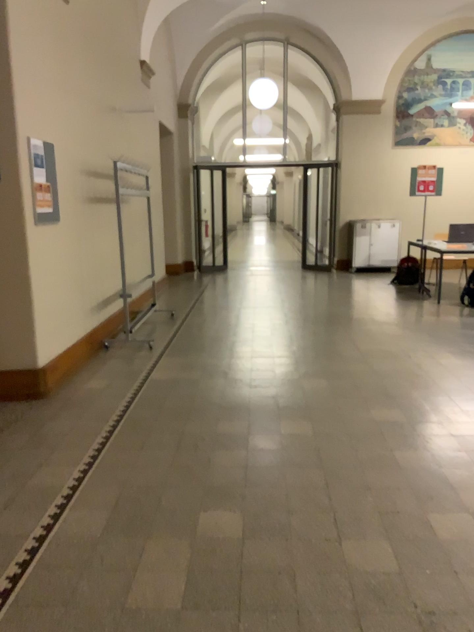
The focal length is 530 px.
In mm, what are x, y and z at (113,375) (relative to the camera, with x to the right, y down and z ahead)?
(-987, 534, 4266)

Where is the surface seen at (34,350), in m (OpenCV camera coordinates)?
(-1.43, 0.30, 3.76)

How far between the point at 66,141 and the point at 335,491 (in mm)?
3366

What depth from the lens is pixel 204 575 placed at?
1.97 m

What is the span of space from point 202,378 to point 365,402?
1.28 meters

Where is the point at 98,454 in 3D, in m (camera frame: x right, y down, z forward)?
(-0.76, 0.80, 2.92)

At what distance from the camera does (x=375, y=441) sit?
3.04 metres

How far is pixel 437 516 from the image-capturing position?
2.31 meters

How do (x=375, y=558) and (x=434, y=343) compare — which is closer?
(x=375, y=558)

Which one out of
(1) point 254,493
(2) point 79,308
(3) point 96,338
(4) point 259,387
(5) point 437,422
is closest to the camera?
(1) point 254,493

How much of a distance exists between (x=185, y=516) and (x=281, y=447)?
2.69 ft

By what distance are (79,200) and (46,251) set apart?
0.80 metres

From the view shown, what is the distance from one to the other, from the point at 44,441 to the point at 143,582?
1.43 metres

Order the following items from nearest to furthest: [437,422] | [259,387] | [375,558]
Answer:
[375,558]
[437,422]
[259,387]

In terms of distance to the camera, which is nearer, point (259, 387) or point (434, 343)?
point (259, 387)

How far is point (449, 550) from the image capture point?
2.08 meters

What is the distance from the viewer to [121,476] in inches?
106

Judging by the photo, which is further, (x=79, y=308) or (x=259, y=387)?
(x=79, y=308)

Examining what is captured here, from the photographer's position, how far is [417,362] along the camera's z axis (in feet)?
14.6

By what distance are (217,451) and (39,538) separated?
3.43ft

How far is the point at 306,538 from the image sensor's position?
7.13ft

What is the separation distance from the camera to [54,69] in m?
4.03

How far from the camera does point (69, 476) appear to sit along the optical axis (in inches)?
106
